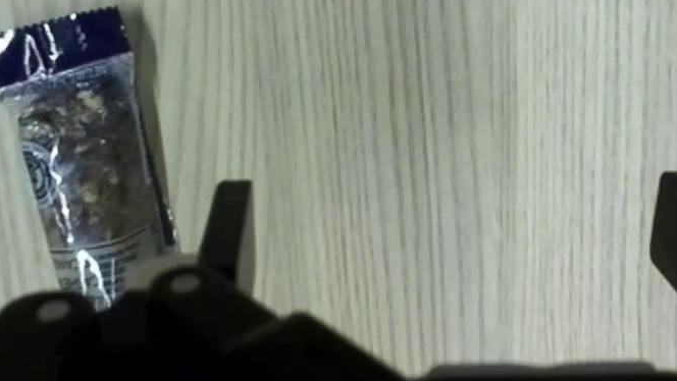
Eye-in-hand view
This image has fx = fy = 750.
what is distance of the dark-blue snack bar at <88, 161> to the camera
Somewhere near 224 mm.
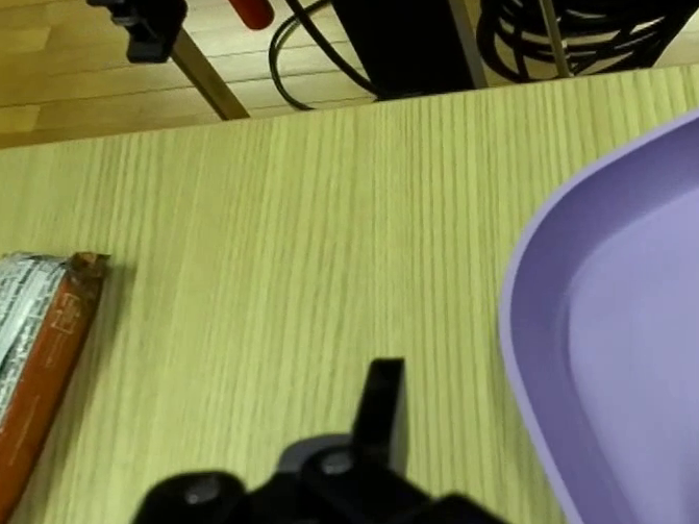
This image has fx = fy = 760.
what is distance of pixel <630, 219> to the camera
Somewhere near 266 mm.
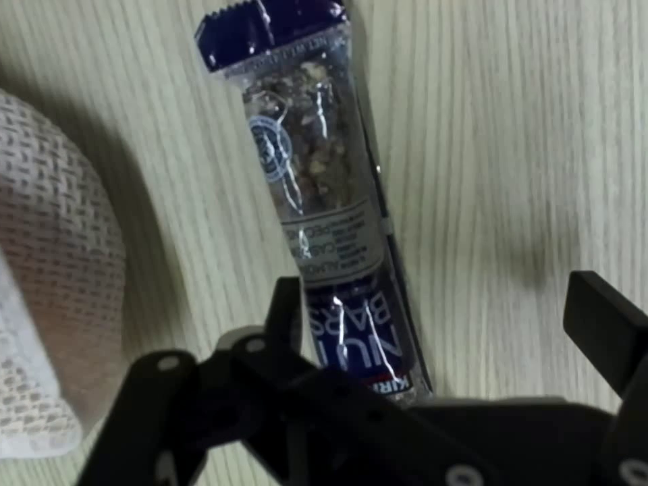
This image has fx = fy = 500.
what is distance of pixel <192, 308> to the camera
Somewhere near 194 mm.
